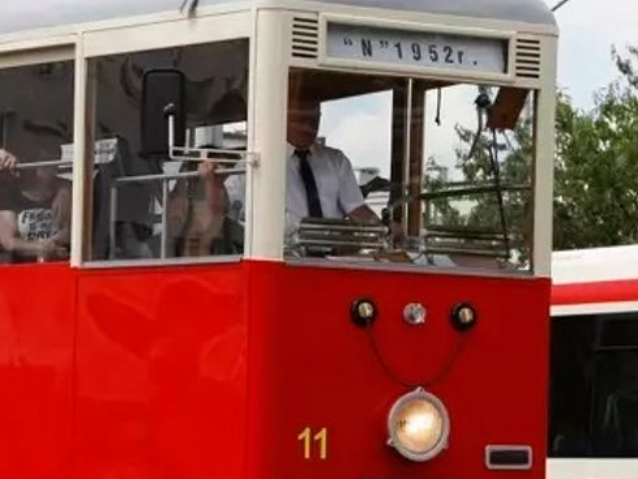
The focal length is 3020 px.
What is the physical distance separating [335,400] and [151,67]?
1.92 m

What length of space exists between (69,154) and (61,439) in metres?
1.44

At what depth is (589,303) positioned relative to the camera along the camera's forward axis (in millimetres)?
25580

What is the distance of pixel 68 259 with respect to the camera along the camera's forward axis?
50.3 ft

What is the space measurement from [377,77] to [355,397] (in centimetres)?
161

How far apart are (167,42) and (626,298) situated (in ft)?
35.3

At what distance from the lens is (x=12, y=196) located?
622 inches

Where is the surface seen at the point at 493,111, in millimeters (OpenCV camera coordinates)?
(886, -649, 15366)

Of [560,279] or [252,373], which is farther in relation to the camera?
[560,279]

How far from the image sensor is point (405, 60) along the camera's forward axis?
49.5 ft

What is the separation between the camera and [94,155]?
15161 mm

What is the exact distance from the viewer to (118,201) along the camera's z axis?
1507 centimetres

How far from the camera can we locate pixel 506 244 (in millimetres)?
15421

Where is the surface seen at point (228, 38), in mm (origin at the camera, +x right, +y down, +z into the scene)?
(-440, -983, 14746)

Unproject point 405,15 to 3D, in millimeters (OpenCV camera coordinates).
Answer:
(430, -1122, 15108)

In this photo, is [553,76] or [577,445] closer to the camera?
[553,76]

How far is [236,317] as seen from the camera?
14445 millimetres

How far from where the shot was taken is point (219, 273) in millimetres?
14554

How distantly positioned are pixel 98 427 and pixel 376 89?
2.19m

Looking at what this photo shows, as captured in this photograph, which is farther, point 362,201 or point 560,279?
point 560,279

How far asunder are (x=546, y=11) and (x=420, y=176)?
1.21m
